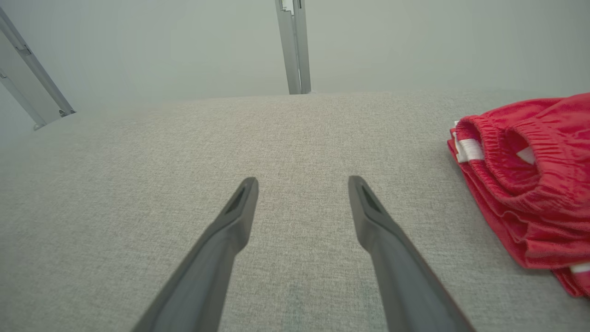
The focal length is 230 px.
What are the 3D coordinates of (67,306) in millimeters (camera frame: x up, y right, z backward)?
(-109, -176, -164)

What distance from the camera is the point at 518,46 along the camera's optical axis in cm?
54.5

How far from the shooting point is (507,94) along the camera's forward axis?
13.34 inches

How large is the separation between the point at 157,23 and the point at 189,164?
633 millimetres

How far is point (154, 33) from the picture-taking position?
0.67m

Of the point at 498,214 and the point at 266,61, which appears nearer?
the point at 498,214

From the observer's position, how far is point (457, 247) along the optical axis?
0.16 metres

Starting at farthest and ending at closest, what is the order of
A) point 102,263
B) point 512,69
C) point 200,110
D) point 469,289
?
point 512,69
point 200,110
point 102,263
point 469,289

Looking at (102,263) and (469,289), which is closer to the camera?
(469,289)

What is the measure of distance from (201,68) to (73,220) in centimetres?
62.0

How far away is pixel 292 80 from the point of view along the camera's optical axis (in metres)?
0.70

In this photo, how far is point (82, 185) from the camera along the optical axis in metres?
0.26

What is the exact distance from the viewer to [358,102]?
356 mm

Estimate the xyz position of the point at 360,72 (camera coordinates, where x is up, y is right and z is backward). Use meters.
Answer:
(0.271, 0.191, -0.661)

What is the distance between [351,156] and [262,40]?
54.6cm

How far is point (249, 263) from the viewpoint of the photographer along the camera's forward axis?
0.557 ft

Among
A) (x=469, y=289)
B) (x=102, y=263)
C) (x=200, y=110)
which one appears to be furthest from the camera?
(x=200, y=110)

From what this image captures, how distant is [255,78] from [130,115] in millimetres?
394

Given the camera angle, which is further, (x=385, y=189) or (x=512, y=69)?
(x=512, y=69)

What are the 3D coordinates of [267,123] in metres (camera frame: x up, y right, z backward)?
(0.059, -0.039, -0.321)

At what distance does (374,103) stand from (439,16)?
0.40 metres

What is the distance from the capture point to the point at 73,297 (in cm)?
16.7

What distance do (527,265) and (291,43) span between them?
26.07 inches
